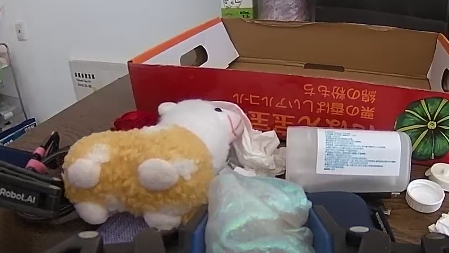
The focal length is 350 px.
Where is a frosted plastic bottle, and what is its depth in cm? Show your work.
Position in the image: (326, 158)
Opposite edges: (287, 157), (410, 164)
Size in the image = √((410 - 287)² + (164 - 157)²) = 123 px
True size ≈ 8.3 cm
Depth = focal length × true size / size in the image = 350 × 8.3 / 123 = 23.6 cm
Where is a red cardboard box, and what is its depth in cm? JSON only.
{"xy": [338, 68], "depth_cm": 49.6}
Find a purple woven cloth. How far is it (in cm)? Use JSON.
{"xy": [121, 226], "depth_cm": 22.3}
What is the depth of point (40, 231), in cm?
22.5
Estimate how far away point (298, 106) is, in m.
0.295
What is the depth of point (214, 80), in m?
0.307
